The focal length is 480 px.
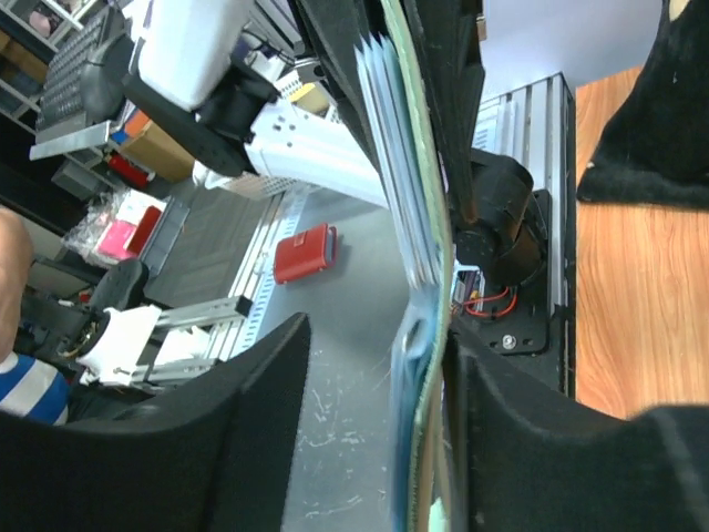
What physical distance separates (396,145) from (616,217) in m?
0.429

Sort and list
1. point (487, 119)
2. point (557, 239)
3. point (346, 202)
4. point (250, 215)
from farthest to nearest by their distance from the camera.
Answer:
point (250, 215) > point (346, 202) > point (487, 119) > point (557, 239)

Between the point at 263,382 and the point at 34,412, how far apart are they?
958mm

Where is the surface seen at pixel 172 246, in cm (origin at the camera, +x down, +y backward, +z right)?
(-14.0, -354.5, -130.1)

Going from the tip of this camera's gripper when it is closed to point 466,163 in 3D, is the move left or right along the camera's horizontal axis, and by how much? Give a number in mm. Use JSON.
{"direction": "right", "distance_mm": 29}

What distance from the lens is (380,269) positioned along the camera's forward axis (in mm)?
642

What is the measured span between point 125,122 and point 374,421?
40.3 centimetres

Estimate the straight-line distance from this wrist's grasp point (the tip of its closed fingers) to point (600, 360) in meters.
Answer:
0.326

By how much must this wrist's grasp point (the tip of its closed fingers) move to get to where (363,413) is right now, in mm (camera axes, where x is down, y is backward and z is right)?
(144, -377, 4)

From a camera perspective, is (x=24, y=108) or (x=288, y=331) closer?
(x=288, y=331)

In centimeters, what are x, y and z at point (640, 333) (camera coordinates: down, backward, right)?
(5.7, -38.4, 24.3)

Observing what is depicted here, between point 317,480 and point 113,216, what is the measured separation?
3.459 meters

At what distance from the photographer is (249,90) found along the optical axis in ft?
1.471

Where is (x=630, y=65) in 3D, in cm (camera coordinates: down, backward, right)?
(-26.2, -58.8, 36.2)

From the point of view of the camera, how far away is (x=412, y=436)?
114 millimetres

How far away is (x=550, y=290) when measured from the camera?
0.454 meters

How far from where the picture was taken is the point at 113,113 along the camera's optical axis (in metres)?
0.490

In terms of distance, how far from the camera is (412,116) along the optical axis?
10.9cm

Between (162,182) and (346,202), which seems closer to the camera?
(346,202)

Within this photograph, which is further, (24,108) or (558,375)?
(24,108)

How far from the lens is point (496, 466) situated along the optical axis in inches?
2.85

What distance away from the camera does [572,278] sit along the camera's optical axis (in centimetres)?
45.4

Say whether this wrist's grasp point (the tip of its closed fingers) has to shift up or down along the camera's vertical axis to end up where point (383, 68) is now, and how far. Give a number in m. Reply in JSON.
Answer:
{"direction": "up", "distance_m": 0.064}

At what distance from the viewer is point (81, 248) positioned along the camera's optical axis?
347.1 centimetres

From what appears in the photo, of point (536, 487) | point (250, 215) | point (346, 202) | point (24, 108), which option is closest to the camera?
point (536, 487)

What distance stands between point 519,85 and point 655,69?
27.1 centimetres

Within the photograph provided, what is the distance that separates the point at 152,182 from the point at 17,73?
1.268 metres
